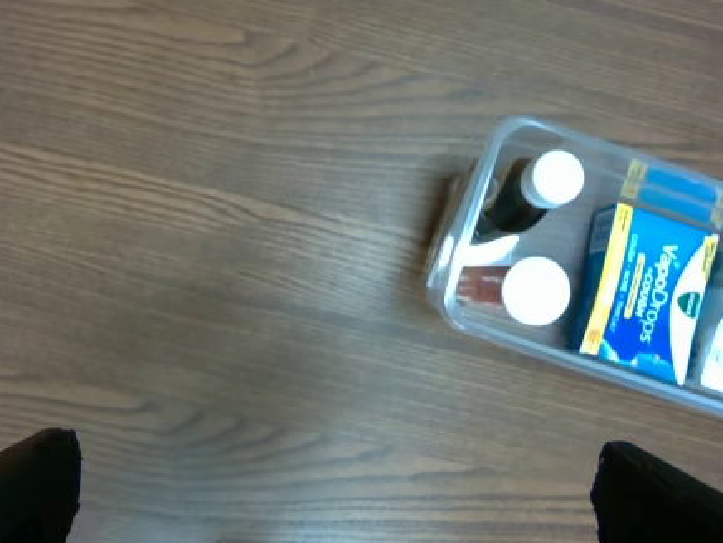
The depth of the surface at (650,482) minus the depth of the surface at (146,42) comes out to -31.0 centimetres.
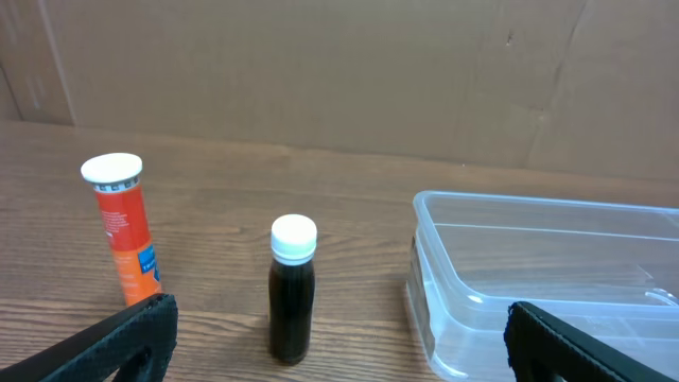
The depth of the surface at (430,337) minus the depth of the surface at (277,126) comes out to -34.8 centimetres.
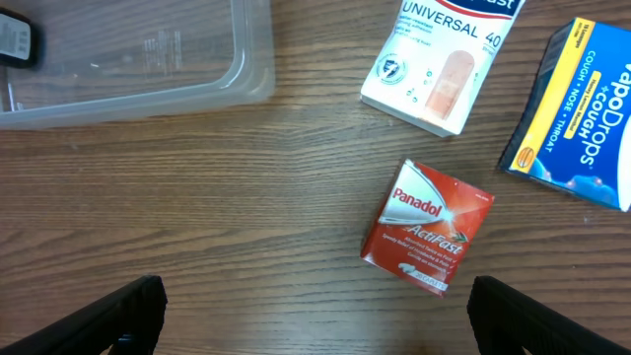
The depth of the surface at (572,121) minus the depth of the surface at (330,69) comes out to -6.2 centimetres.
